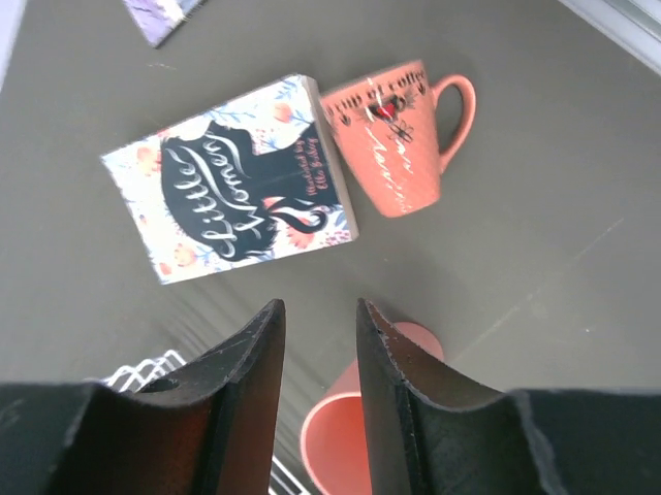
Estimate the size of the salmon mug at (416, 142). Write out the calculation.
Actual span ≈ 8.9 cm
Edges: (385, 70), (440, 195)
Span in pixels = √((440 - 385)² + (195 - 70)²) = 137 px
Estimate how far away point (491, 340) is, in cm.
31.8
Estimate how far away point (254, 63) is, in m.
0.325
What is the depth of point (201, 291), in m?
0.400
